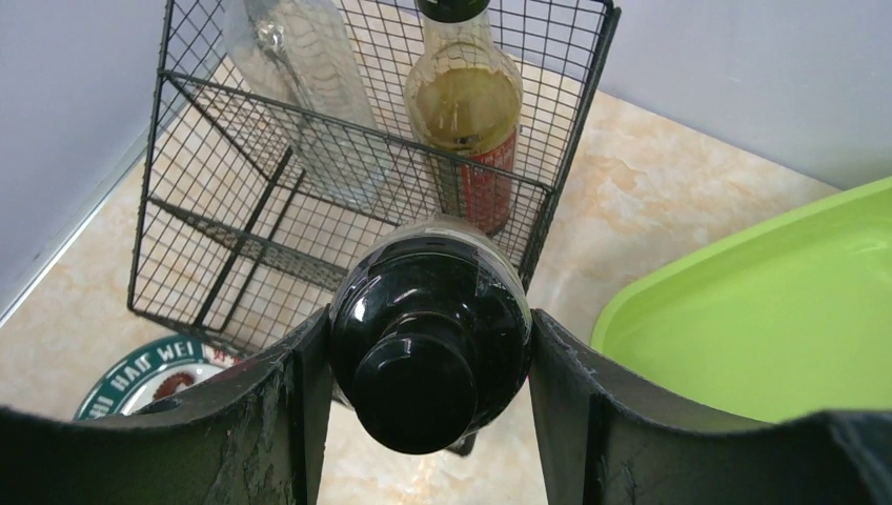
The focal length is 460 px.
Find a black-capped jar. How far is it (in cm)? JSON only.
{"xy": [430, 305], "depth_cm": 11.6}
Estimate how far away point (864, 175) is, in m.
0.40
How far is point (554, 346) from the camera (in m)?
0.11
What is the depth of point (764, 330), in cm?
38.1
